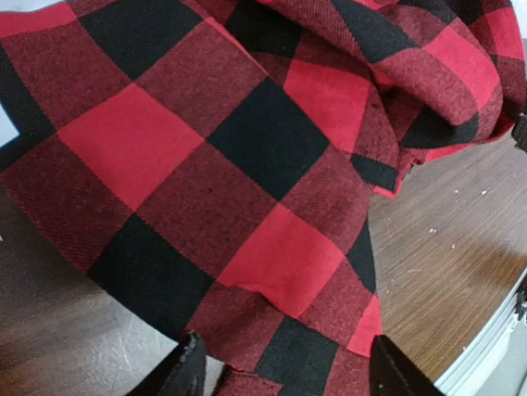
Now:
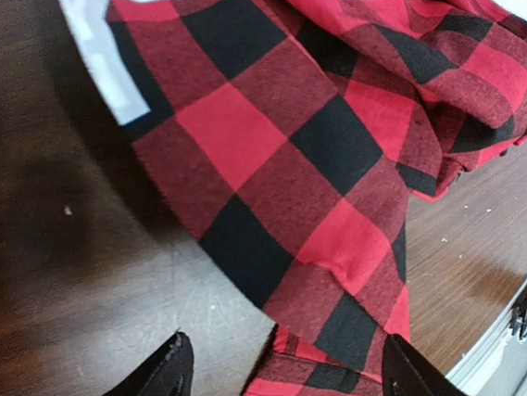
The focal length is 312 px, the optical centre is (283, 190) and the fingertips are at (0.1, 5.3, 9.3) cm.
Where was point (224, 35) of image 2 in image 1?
[129, 30]
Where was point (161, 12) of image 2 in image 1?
[55, 18]
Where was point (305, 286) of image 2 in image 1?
[229, 313]
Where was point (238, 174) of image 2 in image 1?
[137, 190]
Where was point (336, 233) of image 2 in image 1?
[271, 246]
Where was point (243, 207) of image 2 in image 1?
[144, 228]
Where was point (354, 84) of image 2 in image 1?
[297, 65]
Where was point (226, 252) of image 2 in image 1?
[124, 284]
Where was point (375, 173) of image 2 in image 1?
[320, 170]
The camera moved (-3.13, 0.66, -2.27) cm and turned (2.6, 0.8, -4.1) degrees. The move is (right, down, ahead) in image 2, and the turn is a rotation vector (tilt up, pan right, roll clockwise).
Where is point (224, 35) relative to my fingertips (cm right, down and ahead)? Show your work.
In image 1: (129, 30)
Lens distortion: too large to triangulate
Depth ≈ 12.7 cm
Right of the camera ≈ -2.7 cm
Down from the camera ≈ -6.9 cm
From the fingertips = (right, down, depth) - fingertips = (-2.7, -6.9, 12.7) - (0.1, 5.3, 9.3) = (-2.8, -12.2, 3.4) cm
Would the fingertips close on that exact spot? no
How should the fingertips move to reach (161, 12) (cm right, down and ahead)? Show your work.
In image 1: (55, 18)
Lens distortion: too large to triangulate
Depth ≈ 10.7 cm
Right of the camera ≈ -5.0 cm
Down from the camera ≈ -7.3 cm
From the fingertips = (right, down, depth) - fingertips = (-5.0, -7.3, 10.7) - (0.1, 5.3, 9.3) = (-5.1, -12.6, 1.4) cm
Would the fingertips close on that exact spot? no
